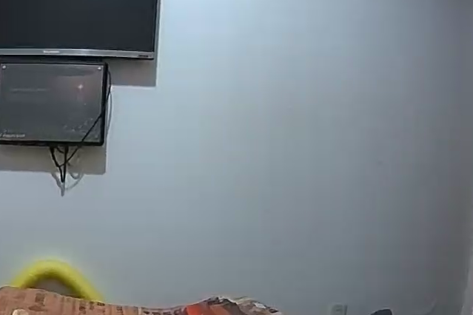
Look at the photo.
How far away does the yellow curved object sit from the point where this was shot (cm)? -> 160.0cm
